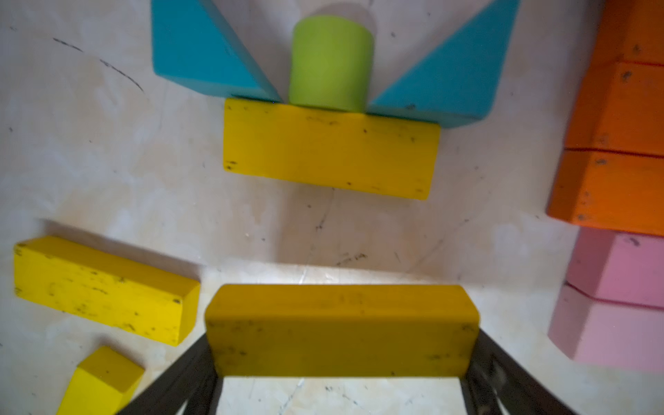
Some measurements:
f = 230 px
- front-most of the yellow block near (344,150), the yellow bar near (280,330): yellow bar
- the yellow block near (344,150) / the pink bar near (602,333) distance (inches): 5.5
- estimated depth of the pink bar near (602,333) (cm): 10.5
